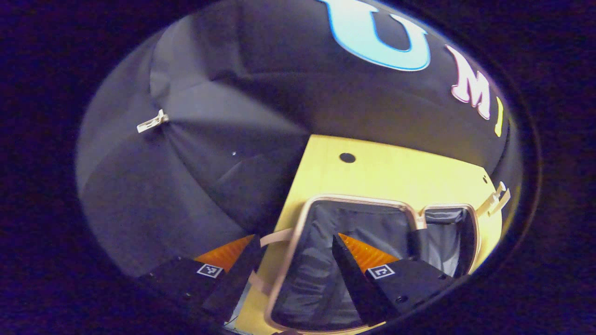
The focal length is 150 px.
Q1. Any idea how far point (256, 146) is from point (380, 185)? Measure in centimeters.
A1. ~40.8 cm

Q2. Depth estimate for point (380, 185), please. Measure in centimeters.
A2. ~35.8 cm

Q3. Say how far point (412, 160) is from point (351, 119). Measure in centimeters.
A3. ~27.6 cm

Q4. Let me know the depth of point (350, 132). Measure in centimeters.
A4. ~47.5 cm

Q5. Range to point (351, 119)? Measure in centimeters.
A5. ~42.9 cm

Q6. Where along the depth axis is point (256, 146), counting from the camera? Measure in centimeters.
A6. ~48.9 cm

